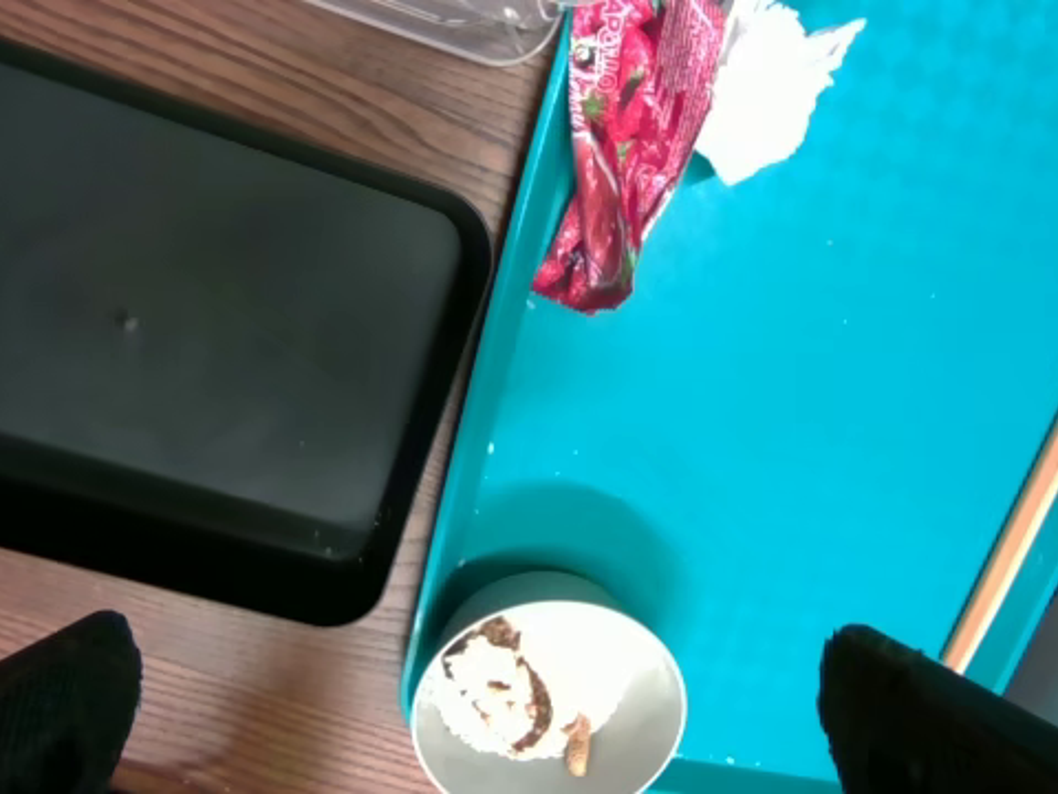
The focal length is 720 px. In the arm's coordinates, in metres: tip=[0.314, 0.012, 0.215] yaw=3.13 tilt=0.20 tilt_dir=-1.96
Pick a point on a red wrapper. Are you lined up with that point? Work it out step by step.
Red wrapper: at (644, 47)
Where the gripper would land: (442, 343)
Error right in the image: about 0.072 m
Error up in the image: about 0.113 m
Image right, in the arm's axes = (cos(yaw), sin(yaw)) = (cos(3.13), sin(3.13)) = (-1.000, 0.012)
Image up, in the arm's axes = (-sin(yaw), cos(yaw)) = (-0.012, -1.000)
Move = error right * image right + error up * image up = 0.072 * (-1.000, 0.012) + 0.113 * (-0.012, -1.000) = (-0.073, -0.112) m
Goal = tip + move = (0.314, 0.012) + (-0.073, -0.112) = (0.241, -0.100) m
Length of the move = sqrt((-0.073)^2 + (-0.112)^2) = 0.134 m
Lined up (within 0.02 m)? 0.134 >= 0.02, so no
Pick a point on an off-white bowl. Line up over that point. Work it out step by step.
Off-white bowl: at (640, 737)
Where the gripper would land: (442, 343)
Error right in the image: about 0.093 m
Error up in the image: about -0.187 m
Image right, in the arm's axes = (cos(yaw), sin(yaw)) = (cos(3.13), sin(3.13)) = (-1.000, 0.012)
Image up, in the arm's axes = (-sin(yaw), cos(yaw)) = (-0.012, -1.000)
Move = error right * image right + error up * image up = 0.093 * (-1.000, 0.012) + (-0.187) * (-0.012, -1.000) = (-0.091, 0.188) m
Goal = tip + move = (0.314, 0.012) + (-0.091, 0.188) = (0.223, 0.200) m
Length of the move = sqrt((-0.091)^2 + 0.188^2) = 0.209 m
Already lined up (within 0.02 m)? 0.209 >= 0.02, so no
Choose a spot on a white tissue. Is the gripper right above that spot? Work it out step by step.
White tissue: at (781, 62)
Where the gripper would land: (442, 343)
Error right in the image: about 0.119 m
Error up in the image: about 0.107 m
Image right, in the arm's axes = (cos(yaw), sin(yaw)) = (cos(3.13), sin(3.13)) = (-1.000, 0.012)
Image up, in the arm's axes = (-sin(yaw), cos(yaw)) = (-0.012, -1.000)
Move = error right * image right + error up * image up = 0.119 * (-1.000, 0.012) + 0.107 * (-0.012, -1.000) = (-0.120, -0.106) m
Goal = tip + move = (0.314, 0.012) + (-0.120, -0.106) = (0.194, -0.094) m
Length of the move = sqrt((-0.120)^2 + (-0.106)^2) = 0.160 m
Lined up (within 0.02 m)? 0.160 >= 0.02, so no
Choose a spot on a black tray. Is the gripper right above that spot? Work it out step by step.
Black tray: at (131, 307)
Where the gripper would land: (442, 343)
Error right in the image: about -0.129 m
Error up in the image: about 0.015 m
Image right, in the arm's axes = (cos(yaw), sin(yaw)) = (cos(3.13), sin(3.13)) = (-1.000, 0.012)
Image up, in the arm's axes = (-sin(yaw), cos(yaw)) = (-0.012, -1.000)
Move = error right * image right + error up * image up = -0.129 * (-1.000, 0.012) + 0.015 * (-0.012, -1.000) = (0.129, -0.017) m
Goal = tip + move = (0.314, 0.012) + (0.129, -0.017) = (0.443, -0.005) m
Length of the move = sqrt(0.129^2 + (-0.017)^2) = 0.130 m
Lined up (within 0.02 m)? 0.130 >= 0.02, so no
